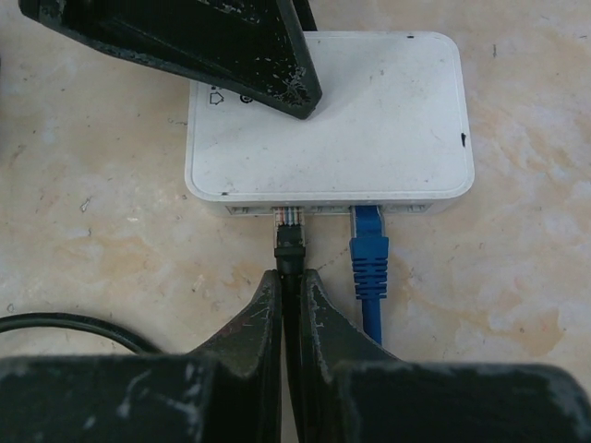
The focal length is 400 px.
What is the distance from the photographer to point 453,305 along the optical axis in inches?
5.87

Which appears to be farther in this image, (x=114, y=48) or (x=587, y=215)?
(x=587, y=215)

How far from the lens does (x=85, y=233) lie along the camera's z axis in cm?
16.0

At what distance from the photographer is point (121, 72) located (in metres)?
0.18

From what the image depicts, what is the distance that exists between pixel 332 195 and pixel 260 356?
0.08 meters

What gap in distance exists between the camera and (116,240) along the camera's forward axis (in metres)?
0.16

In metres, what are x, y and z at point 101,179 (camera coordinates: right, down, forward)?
(-0.080, -0.017, 0.166)

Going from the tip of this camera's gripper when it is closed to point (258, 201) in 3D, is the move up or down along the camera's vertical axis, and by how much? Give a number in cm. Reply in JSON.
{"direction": "up", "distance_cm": 2.8}

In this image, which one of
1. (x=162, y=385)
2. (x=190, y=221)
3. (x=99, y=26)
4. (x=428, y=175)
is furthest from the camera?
(x=190, y=221)

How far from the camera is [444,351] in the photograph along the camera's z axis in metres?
0.14

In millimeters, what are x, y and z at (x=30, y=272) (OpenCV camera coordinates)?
(-102, 20, 156)

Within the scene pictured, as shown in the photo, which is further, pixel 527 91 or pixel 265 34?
pixel 527 91

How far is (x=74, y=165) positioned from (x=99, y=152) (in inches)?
0.44

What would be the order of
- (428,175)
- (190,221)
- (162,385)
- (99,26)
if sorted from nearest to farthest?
(162,385), (99,26), (428,175), (190,221)

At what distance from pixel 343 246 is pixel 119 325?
8.9 centimetres

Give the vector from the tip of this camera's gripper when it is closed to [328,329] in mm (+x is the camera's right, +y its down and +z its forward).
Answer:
(7, 3, -59)

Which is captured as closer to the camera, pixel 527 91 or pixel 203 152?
pixel 203 152

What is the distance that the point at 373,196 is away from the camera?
0.14 m

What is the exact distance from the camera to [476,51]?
0.18 m

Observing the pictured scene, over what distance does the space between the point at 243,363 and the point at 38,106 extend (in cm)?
16.6

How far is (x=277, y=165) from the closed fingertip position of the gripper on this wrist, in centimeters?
4.2

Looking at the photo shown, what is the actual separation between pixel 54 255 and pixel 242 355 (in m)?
0.12

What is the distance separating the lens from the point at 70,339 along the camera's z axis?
0.488 feet

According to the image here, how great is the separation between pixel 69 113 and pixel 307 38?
0.352ft

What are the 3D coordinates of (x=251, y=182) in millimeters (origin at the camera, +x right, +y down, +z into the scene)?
(-15, -14, 140)

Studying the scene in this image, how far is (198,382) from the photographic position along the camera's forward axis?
33 mm

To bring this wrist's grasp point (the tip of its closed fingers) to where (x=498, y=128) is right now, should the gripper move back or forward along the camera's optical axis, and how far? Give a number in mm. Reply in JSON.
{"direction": "forward", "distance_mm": 21}
